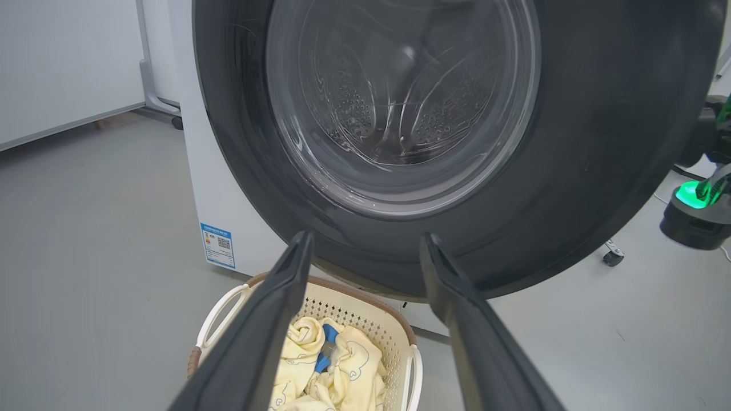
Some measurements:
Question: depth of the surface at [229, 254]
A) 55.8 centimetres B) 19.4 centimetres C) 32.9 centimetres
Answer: A

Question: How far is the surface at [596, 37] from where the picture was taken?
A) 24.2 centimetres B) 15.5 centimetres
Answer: A

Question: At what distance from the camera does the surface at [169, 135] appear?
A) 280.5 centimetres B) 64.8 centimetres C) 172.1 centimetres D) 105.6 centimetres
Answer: D

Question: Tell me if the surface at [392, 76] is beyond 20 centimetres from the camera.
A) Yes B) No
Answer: A

